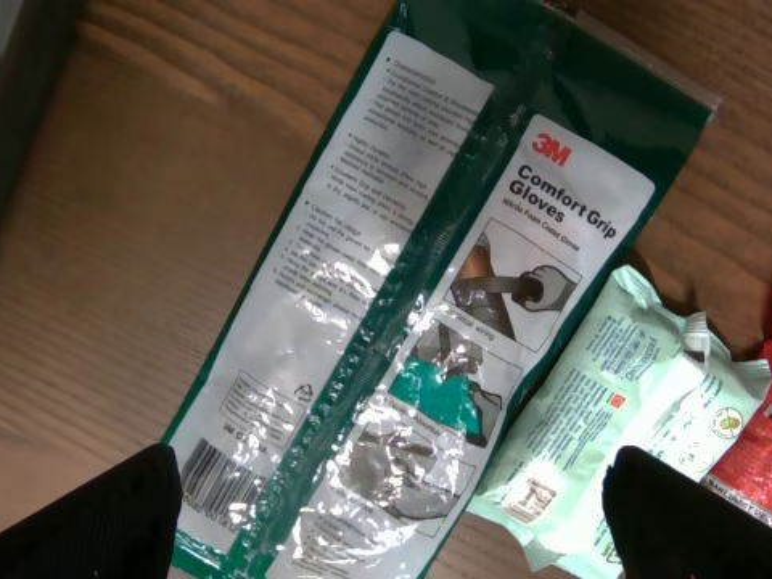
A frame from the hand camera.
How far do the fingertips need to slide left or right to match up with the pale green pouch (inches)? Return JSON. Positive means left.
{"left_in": -4.2}
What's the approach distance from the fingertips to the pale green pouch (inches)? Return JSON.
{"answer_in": 4.1}
